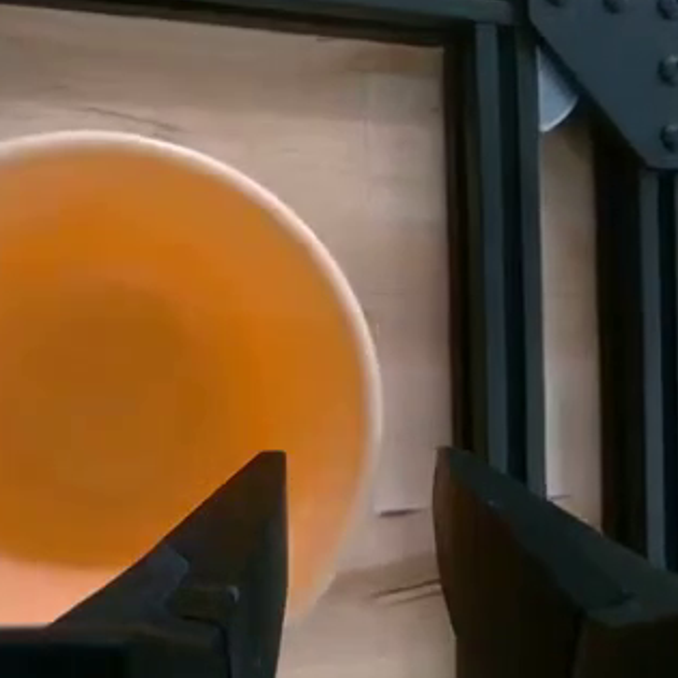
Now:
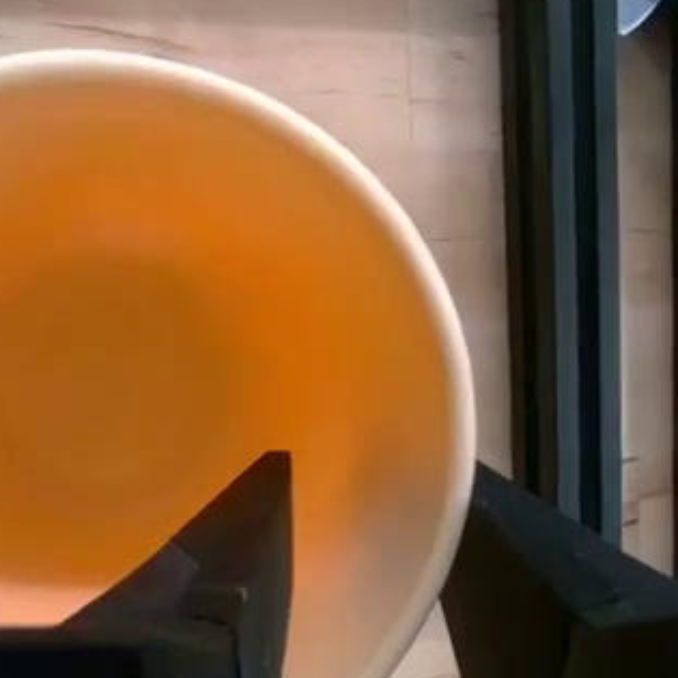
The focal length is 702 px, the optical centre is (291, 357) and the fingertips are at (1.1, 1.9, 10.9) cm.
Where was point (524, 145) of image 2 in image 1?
[462, 216]
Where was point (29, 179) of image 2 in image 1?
[51, 226]
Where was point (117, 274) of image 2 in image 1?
[113, 308]
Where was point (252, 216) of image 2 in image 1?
[223, 258]
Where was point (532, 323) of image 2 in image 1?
[469, 368]
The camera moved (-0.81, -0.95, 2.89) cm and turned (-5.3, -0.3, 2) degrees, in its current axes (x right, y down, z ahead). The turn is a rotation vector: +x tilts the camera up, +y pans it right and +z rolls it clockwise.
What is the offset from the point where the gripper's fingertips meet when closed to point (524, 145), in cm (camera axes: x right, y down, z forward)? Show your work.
In image 1: (462, 216)
Lens distortion: small
Without the rotation = (462, 216) rotated by (5.3, 0.3, -2) degrees = (464, 141)
Disparity in x = 464 - 524 = -60 px
Pixels from centre = 464 - 291 = 173 px
Depth = (focal length * move right - pixels from centre * move ahead) / disparity = (702 * (-0.81) - 173 * 2.89) / (-60) = (-568.62 - 499.97) / (-60) = -1068.59 / (-60) = 17.8 cm
Right of the camera = (x - centre x) * depth / focal length = (524 - 291) * 17.8 / 702 = 5.9 cm
Down from the camera = (y - centre y) * depth / focal length = (145 - 357) * 17.8 / 702 = -5.4 cm
Offset = (right, down, depth) - fingertips = (5.9, -5.4, 17.8) - (1.1, 1.9, 10.9) = (4.8, -7.3, 6.9) cm
Between the fingers? no
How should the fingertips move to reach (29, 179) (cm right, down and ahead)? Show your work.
In image 1: (51, 226)
Lens distortion: small
Without the rotation = (51, 226) rotated by (5.3, 0.3, -2) degrees = (44, 166)
Disparity in x = 44 - 29 = 15 px
Pixels from centre = 44 - 291 = -247 px
Depth = (focal length * move right - pixels from centre * move ahead) / disparity = (702 * (-0.81) - (-247) * 2.89) / 15 = (-568.62 - (-713.83)) / 15 = 145.21 / 15 = 9.7 cm
Right of the camera = (x - centre x) * depth / focal length = (29 - 291) * 9.7 / 702 = -3.6 cm
Down from the camera = (y - centre y) * depth / focal length = (179 - 357) * 9.7 / 702 = -2.5 cm
Offset = (right, down, depth) - fingertips = (-3.6, -2.5, 9.7) - (1.1, 1.9, 10.9) = (-4.7, -4.4, -1.2) cm
Between the fingers? no
